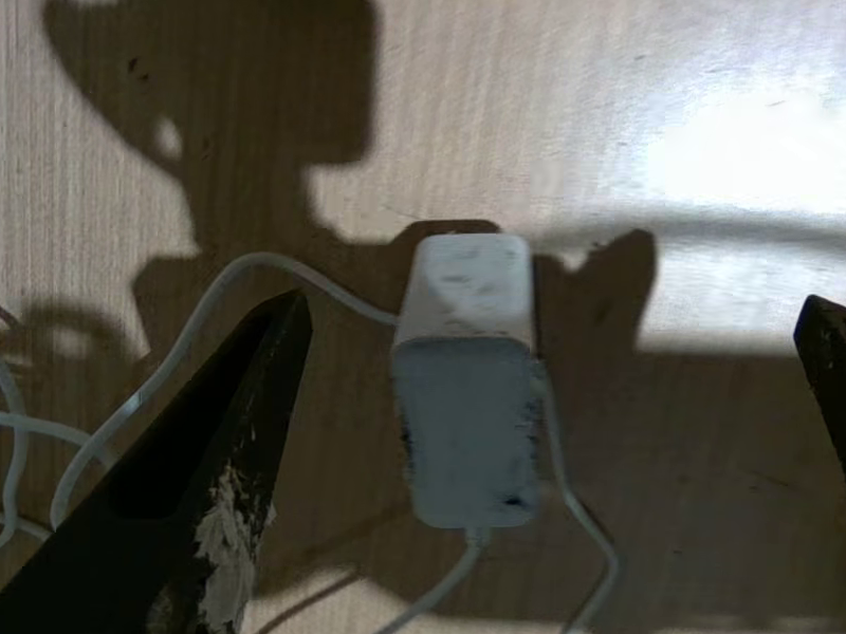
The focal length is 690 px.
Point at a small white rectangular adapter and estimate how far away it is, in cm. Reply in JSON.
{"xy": [465, 320], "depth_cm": 13.6}
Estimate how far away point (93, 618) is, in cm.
6.4
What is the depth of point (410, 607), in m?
0.221
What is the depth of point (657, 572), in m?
0.213
